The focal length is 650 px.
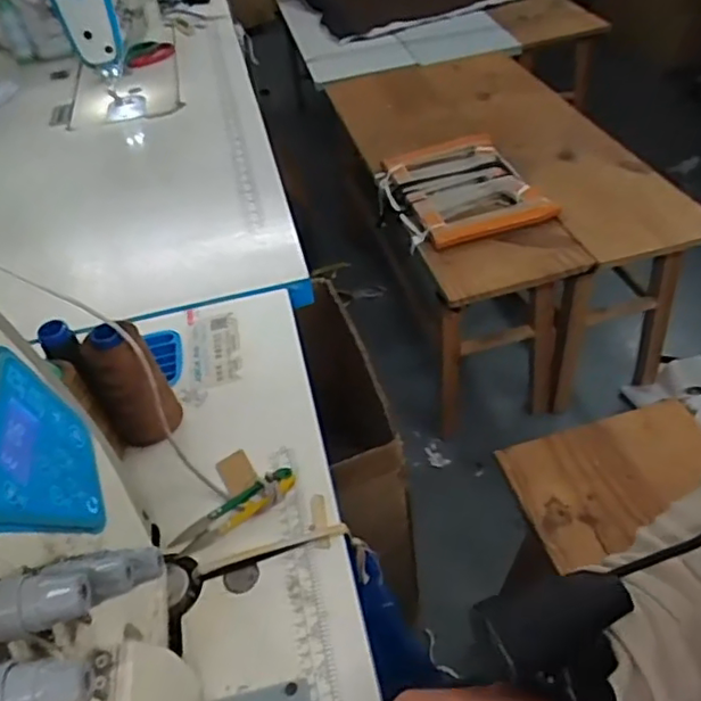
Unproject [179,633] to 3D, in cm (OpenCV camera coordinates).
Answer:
(-11.5, 19.0, 44.0)

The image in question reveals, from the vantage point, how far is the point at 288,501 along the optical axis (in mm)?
496

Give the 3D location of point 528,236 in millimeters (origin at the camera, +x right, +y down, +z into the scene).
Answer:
(337, -217, 1240)

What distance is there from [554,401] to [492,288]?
1.655 ft

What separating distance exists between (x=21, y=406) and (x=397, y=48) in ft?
6.51

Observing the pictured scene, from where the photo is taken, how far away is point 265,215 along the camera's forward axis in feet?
2.69

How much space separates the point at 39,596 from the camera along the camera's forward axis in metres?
0.24

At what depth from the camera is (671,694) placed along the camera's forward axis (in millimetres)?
297

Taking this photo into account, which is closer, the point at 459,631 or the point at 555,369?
the point at 459,631

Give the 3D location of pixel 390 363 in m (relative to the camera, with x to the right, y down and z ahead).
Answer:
(0.095, 0.031, 1.548)

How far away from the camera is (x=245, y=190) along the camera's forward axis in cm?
84.7

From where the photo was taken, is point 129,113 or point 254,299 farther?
point 129,113

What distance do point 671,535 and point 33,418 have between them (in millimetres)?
344

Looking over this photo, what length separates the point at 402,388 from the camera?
4.987ft

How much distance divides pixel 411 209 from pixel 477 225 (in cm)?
14.4

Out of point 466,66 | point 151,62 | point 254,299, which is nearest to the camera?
point 254,299

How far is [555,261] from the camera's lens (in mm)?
1160

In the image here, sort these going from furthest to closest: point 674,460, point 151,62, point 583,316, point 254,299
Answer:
point 583,316 → point 151,62 → point 674,460 → point 254,299

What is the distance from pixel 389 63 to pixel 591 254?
1.15 meters

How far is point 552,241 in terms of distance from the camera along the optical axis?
1216 millimetres

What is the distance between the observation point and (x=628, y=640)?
30.7 cm

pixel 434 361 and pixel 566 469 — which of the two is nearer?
pixel 566 469

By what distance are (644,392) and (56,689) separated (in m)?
1.53
